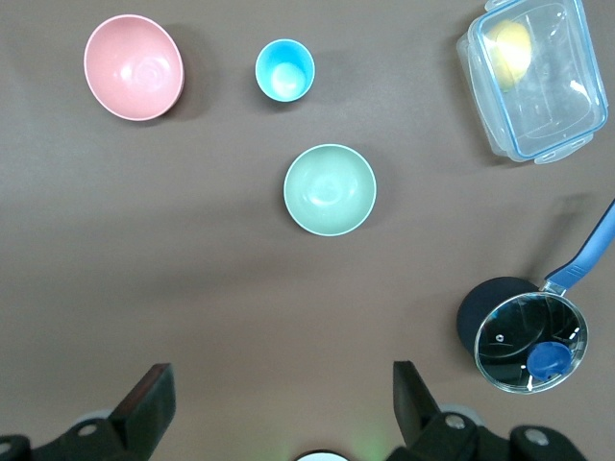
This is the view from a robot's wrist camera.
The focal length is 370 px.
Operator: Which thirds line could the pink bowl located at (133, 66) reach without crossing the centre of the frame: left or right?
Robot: left
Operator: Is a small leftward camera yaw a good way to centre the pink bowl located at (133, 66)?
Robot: yes
